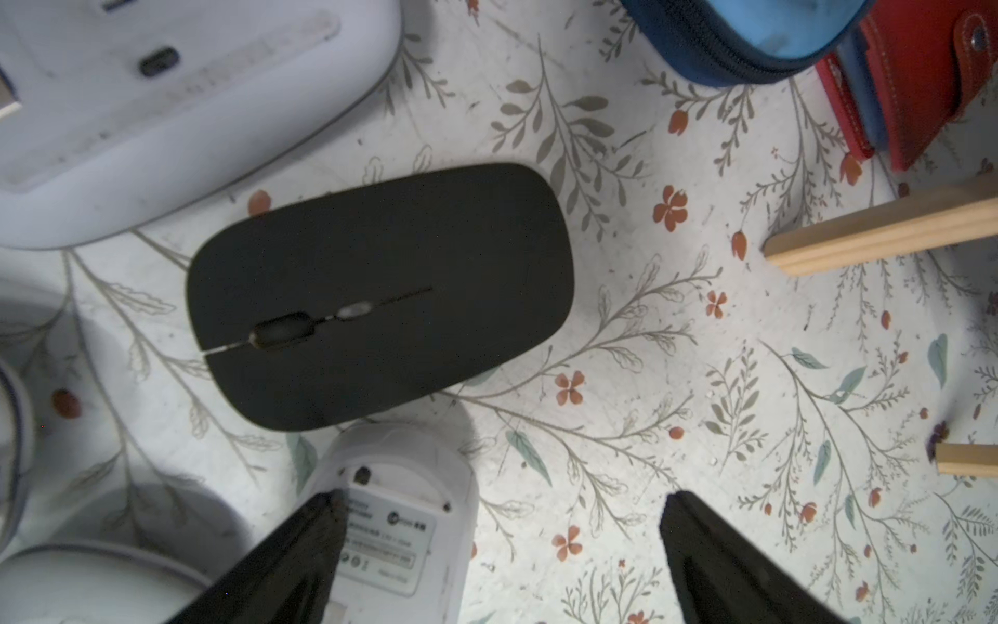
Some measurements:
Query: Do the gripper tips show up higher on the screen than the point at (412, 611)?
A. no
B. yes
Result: B. yes
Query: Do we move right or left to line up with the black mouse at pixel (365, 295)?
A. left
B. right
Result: A. left
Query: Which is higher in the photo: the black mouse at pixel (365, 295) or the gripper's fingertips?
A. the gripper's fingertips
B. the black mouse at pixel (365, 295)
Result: B. the black mouse at pixel (365, 295)
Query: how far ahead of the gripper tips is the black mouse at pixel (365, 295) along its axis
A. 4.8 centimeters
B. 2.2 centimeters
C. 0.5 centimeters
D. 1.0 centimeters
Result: B. 2.2 centimeters
